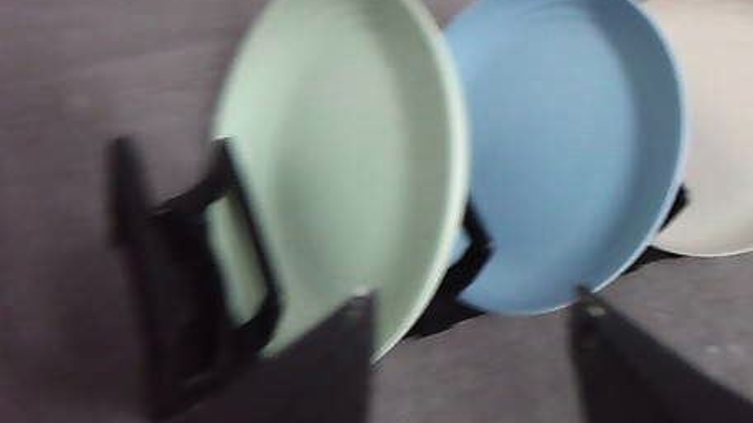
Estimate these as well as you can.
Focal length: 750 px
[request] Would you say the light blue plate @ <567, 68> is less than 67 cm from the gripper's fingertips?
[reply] Yes.
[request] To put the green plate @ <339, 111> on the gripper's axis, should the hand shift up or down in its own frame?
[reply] Down.
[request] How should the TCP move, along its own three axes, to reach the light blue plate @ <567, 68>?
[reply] Right 5.6 cm, down 3.4 cm, forward 33.0 cm.
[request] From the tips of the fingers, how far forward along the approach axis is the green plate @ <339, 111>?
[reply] 27.2 cm.
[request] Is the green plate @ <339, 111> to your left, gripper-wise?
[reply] Yes.
